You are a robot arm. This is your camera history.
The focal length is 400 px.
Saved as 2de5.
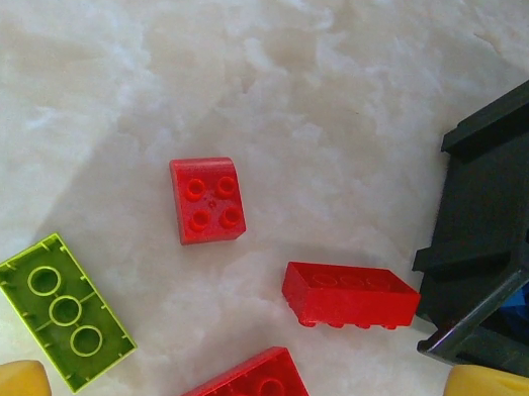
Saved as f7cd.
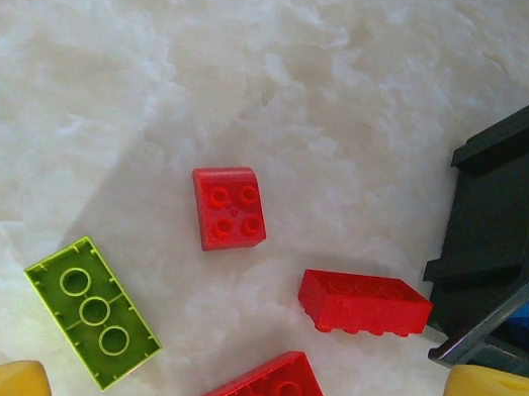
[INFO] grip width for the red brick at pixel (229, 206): 3.4 centimeters
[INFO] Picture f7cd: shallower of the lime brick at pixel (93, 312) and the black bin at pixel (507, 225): the lime brick
